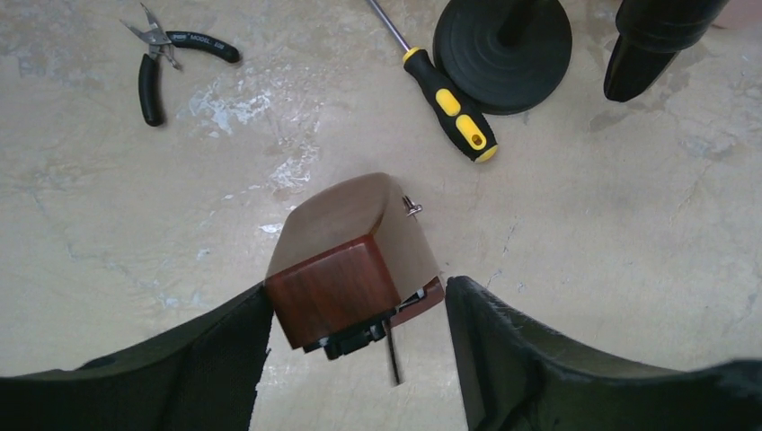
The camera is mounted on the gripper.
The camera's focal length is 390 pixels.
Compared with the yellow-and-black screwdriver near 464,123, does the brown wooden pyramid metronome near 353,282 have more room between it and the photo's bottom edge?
no
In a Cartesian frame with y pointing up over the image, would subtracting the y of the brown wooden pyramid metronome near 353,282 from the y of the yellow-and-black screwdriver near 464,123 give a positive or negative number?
positive
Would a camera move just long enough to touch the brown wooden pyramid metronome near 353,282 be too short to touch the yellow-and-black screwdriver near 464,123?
yes
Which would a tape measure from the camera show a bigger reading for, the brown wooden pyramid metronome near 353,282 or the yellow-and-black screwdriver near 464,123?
the yellow-and-black screwdriver
